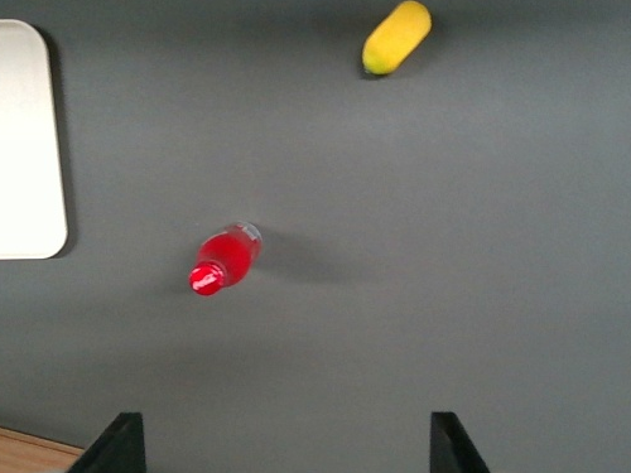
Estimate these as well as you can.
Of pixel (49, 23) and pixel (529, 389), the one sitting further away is pixel (529, 389).
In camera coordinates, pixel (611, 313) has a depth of twenty-four inches.
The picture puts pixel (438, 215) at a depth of twenty-three inches.
